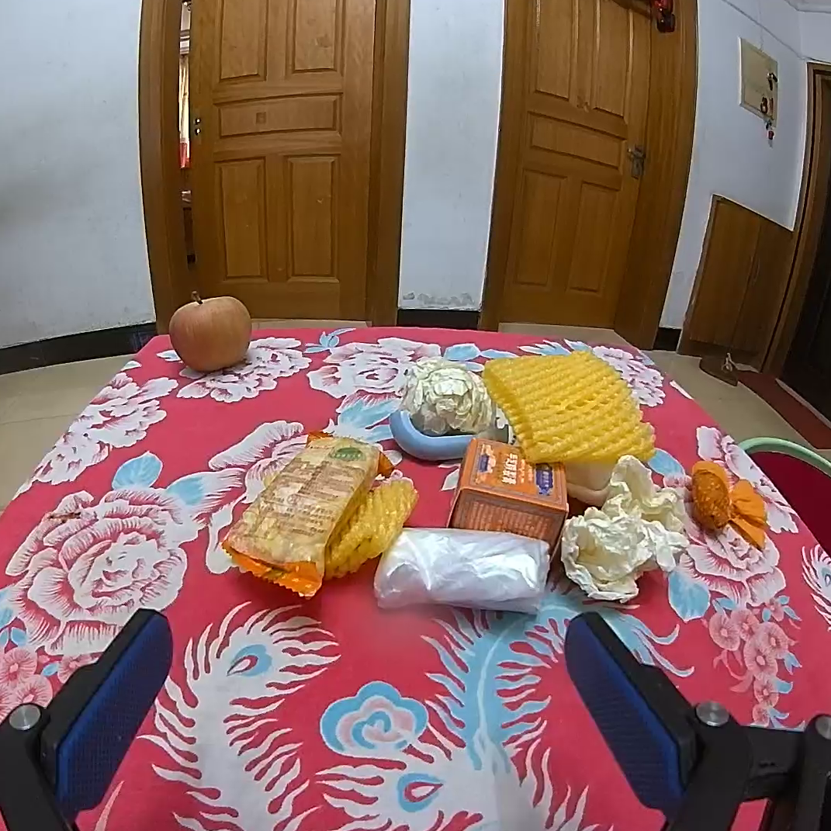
Operator: If I put my fingers on the left side of the cracker packet seen at 285,529, from the camera's view, are they between the cracker packet seen at 285,529 and the white tissue seen at 625,537?
Robot: No
Operator: A curtain drawn sideways across the camera's view hides the white tissue seen at 625,537 sooner than the cracker packet seen at 285,529. Was it drawn from the right or left?
Robot: Right
